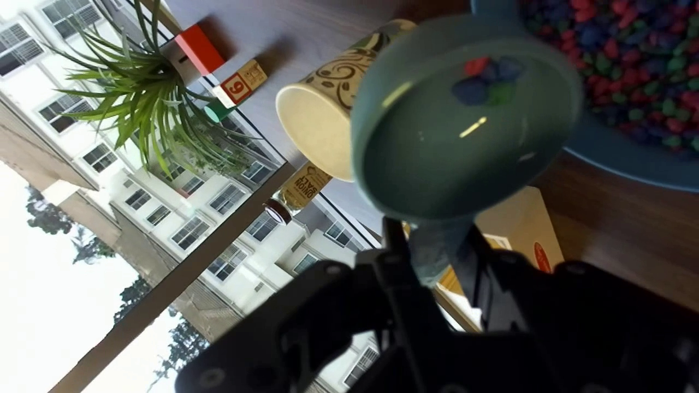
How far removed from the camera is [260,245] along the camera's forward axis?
517.6 cm

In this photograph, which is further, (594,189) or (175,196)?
(175,196)

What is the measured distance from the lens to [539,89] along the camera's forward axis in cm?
10.4

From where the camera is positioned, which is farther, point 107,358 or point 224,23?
point 107,358

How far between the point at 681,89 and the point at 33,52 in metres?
5.829

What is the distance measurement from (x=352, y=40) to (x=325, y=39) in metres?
0.036

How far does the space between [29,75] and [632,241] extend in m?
5.784

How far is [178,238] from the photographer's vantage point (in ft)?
15.639

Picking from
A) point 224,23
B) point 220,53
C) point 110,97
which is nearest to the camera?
point 224,23

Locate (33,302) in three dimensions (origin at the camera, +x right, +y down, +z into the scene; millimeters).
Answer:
(-2840, 927, 3566)

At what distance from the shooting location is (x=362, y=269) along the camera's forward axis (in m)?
0.129

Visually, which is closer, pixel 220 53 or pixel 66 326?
pixel 220 53

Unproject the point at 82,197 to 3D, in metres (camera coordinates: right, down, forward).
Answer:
(-3.010, -0.007, 4.473)

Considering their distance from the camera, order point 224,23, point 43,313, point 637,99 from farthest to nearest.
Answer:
point 43,313 → point 224,23 → point 637,99

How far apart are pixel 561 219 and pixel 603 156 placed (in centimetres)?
16.9

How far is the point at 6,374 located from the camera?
325.3 cm

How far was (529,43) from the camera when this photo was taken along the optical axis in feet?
0.289

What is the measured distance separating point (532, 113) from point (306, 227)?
5330mm

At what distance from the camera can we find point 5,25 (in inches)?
167.71

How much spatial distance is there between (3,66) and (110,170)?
58.10 inches

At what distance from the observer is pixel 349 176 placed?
1.030 ft

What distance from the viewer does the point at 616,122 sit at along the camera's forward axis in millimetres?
204

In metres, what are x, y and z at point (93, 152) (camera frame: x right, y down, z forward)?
(-3.017, -0.542, 4.672)
